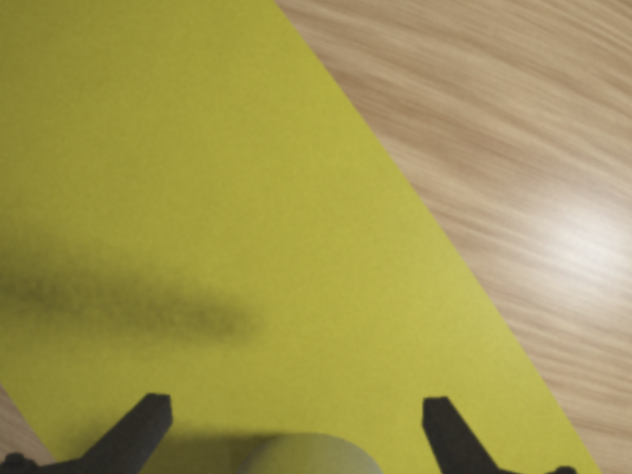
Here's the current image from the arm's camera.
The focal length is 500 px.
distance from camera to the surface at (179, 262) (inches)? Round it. 9in
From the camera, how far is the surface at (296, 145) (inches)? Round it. 9in
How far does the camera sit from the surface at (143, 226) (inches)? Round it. 9in
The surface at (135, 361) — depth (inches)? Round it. 9in
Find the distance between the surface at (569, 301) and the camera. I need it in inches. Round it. 9in
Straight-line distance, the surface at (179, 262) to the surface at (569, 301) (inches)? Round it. 7in
